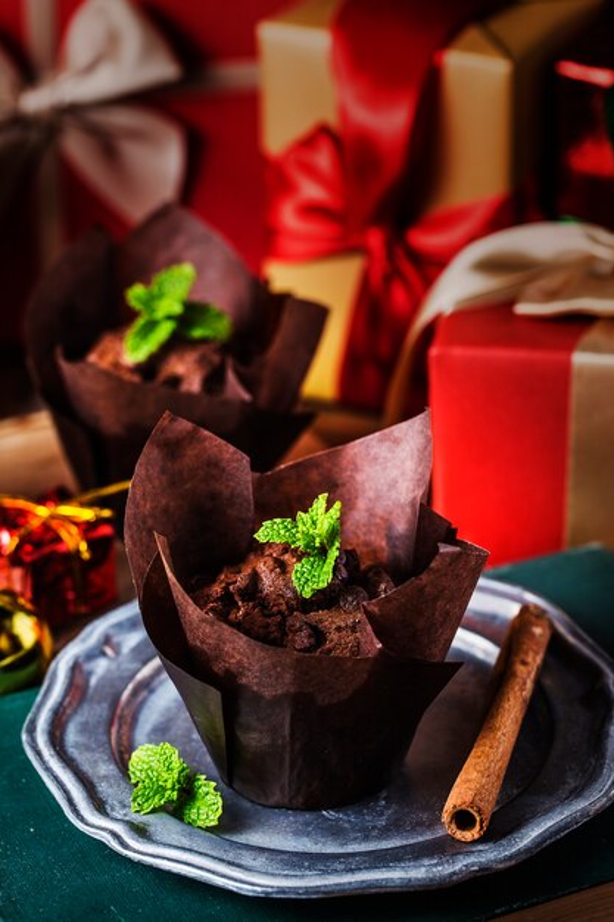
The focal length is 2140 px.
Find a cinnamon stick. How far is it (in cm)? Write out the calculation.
Pixel: (498, 726)
Endpoints: (460, 838), (539, 609)
Apparent size = √((539 − 460)² + (838 − 609)²) = 242 px
Actual size ≈ 6.4 cm
Distance from the camera = focal length × actual size ÷ apparent size = 2140 × 6.4 ÷ 242 = 56.6 cm
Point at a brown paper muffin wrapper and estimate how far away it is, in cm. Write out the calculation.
Pixel: (284, 688)
Endpoints: (208, 432), (364, 794)
Apparent size = √((364 − 208)² + (794 − 432)²) = 394 px
Actual size ≈ 10.0 cm
Distance from the camera = focal length × actual size ÷ apparent size = 2140 × 10.0 ÷ 394 = 54.3 cm
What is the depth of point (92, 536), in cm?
67.2
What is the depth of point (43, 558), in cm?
66.5
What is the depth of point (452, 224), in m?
0.811
